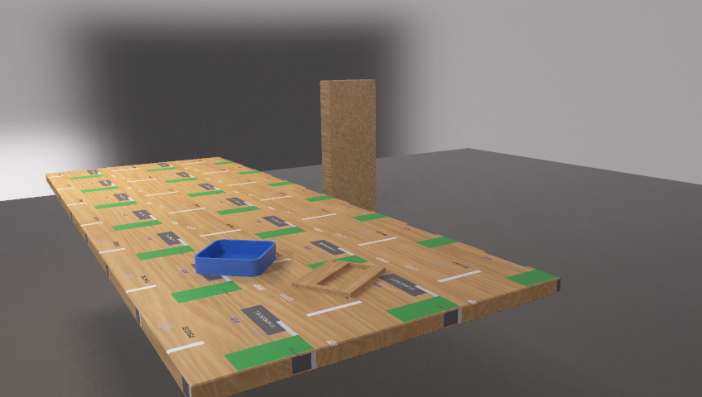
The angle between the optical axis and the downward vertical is 77°.
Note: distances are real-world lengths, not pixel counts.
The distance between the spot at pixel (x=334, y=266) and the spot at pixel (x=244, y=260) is 16.7 cm.
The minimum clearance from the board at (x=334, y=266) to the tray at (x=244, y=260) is 8.5 cm.
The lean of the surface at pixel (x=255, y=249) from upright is 0°.
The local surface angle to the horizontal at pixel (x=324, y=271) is 1°.
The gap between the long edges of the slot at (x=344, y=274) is 4.5 cm.
